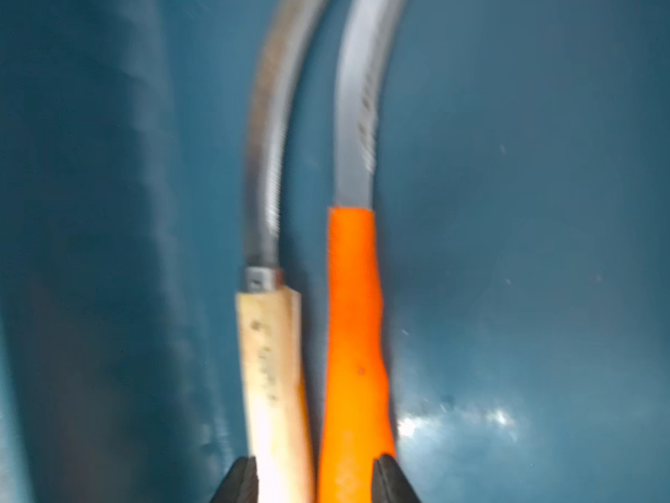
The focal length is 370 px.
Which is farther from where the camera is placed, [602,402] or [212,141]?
[212,141]

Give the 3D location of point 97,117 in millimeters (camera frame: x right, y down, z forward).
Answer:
(-88, -46, 133)

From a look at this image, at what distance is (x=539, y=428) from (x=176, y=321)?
143mm

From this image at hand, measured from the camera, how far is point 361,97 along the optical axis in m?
0.134

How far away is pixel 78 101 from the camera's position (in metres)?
0.127

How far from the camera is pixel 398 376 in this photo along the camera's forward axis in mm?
142

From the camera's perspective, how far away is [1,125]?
0.339ft

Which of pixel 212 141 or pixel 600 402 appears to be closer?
pixel 600 402

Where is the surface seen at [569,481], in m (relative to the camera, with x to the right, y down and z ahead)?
(0.081, 0.075, 0.131)

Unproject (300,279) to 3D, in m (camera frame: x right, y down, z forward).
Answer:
(-0.014, 0.010, 0.147)

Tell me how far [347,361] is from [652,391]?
0.324 feet

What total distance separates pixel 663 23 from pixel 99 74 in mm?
188

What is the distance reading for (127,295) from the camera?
5.31 inches

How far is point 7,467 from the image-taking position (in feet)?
0.320

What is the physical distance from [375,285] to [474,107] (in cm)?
6.6

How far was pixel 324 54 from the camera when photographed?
14.2 cm

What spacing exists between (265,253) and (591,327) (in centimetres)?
11.5

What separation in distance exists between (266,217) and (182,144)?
1.99 inches

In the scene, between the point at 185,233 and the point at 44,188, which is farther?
the point at 185,233

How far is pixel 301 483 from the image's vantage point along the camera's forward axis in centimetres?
13.2

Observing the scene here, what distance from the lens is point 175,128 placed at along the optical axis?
15.4 cm
